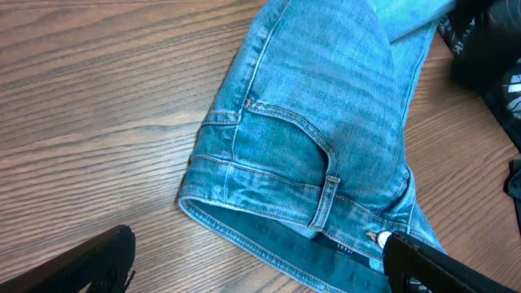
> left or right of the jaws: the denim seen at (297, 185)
right
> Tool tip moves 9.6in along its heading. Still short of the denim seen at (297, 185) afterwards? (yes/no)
no
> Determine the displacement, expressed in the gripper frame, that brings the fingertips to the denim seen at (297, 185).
1.3in to the right, 2.5in down and 5.0in forward
